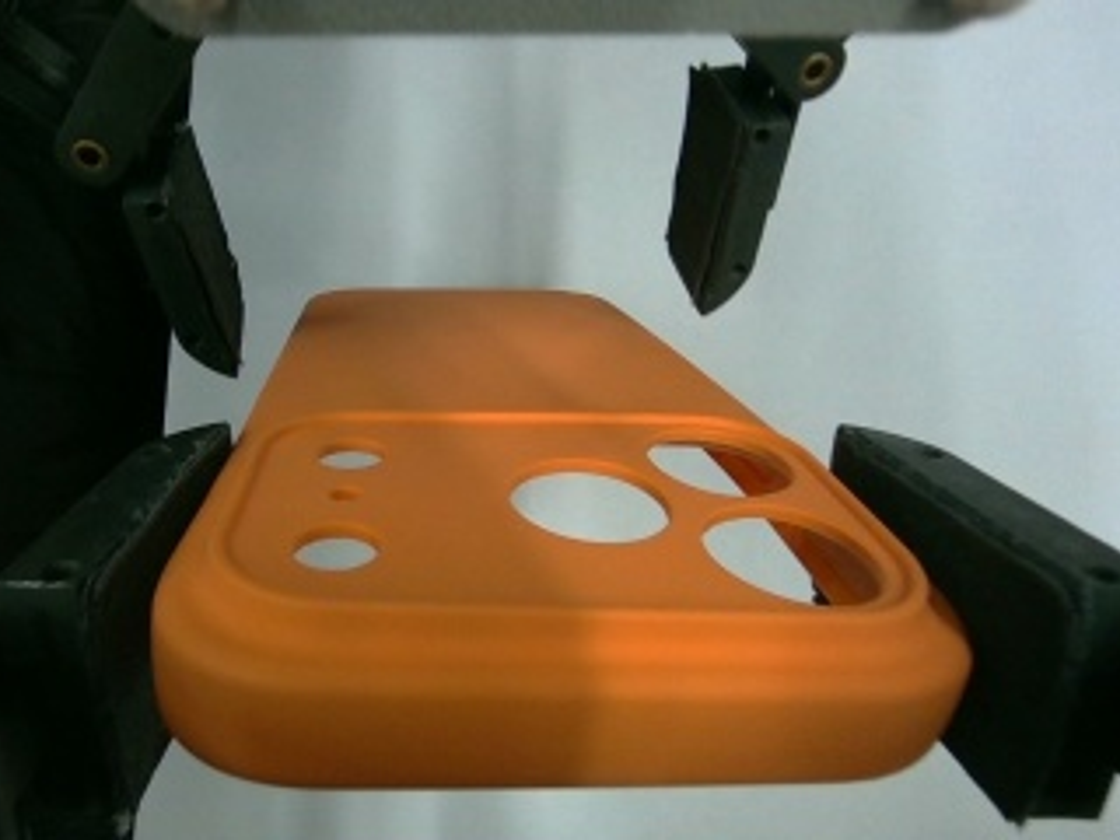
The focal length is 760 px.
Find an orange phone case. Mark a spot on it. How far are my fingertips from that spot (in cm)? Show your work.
Where the fingertips would meet: at (521, 463), depth ~ 11.2 cm
Orange phone case: at (407, 642), depth ~ 5.7 cm
Forward = object depth - fingertip depth = 5.7 - 11.2 = -5.5 cm
Right of the fingertips ~ -1.3 cm
Down from the fingertips ~ 1.0 cm
Straight-line distance = sqrt(forward**2 + right**2 + down**2) = sqrt((-5.5)**2 + (-1.3)**2 + 1.0**2) = 5.7 cm
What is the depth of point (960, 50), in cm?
25.1
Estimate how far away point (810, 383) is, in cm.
23.3
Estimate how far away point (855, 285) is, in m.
0.24
